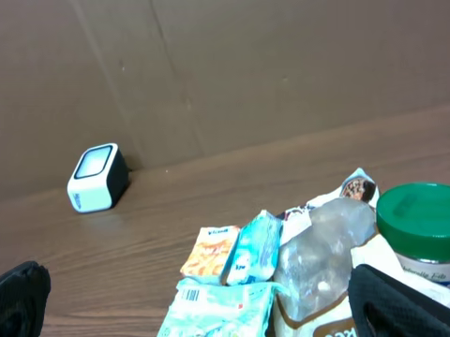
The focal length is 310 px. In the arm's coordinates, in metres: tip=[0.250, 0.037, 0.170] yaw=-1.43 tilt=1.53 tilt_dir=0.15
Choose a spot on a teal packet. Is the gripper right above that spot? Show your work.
Teal packet: at (221, 309)
Where the gripper would land: below the picture
Gap right in the picture ≈ -0.035 m
Gap up in the picture ≈ 0.118 m
Picture right, in the arm's axes = (cos(yaw), sin(yaw)) = (cos(-1.43), sin(-1.43)) = (0.140, -0.990)
Picture up, in the arm's axes = (-sin(yaw), cos(yaw)) = (0.990, 0.140)
Move = gap right × picture right + gap up × picture up = -0.035 × (0.140, -0.990) + 0.118 × (0.990, 0.140) = (0.112, 0.051) m
New position = tip + move = (0.250, 0.037) + (0.112, 0.051) = (0.362, 0.088) m
Length of the move = √(0.112² + 0.051²) = 0.123 m
Lined up (within 0.02 m)? 0.123 ≥ 0.02, so no
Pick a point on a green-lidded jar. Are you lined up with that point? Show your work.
Green-lidded jar: at (429, 225)
Where the gripper would land: below the picture
Gap right in the picture ≈ 0.133 m
Gap up in the picture ≈ 0.102 m
Picture right, in the arm's axes = (cos(yaw), sin(yaw)) = (cos(-1.43), sin(-1.43)) = (0.140, -0.990)
Picture up, in the arm's axes = (-sin(yaw), cos(yaw)) = (0.990, 0.140)
Move = gap right × picture right + gap up × picture up = 0.133 × (0.140, -0.990) + 0.102 × (0.990, 0.140) = (0.120, -0.117) m
New position = tip + move = (0.250, 0.037) + (0.120, -0.117) = (0.370, -0.080) m
Length of the move = √(0.120² + (-0.117)²) = 0.168 m
Lined up (within 0.02 m)? 0.168 ≥ 0.02, so no
